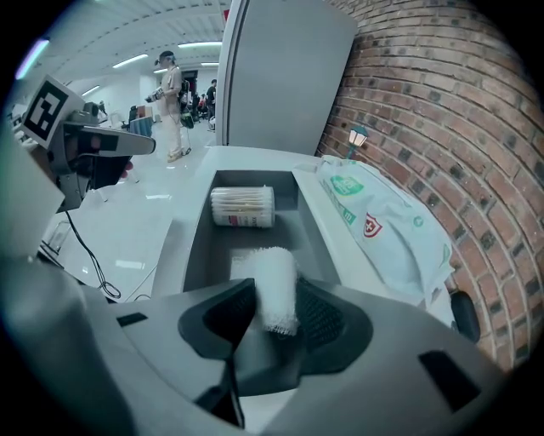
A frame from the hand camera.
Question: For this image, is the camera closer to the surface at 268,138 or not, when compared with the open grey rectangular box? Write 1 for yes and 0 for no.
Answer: 0

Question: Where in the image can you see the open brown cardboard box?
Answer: I don't see any open brown cardboard box in this image.

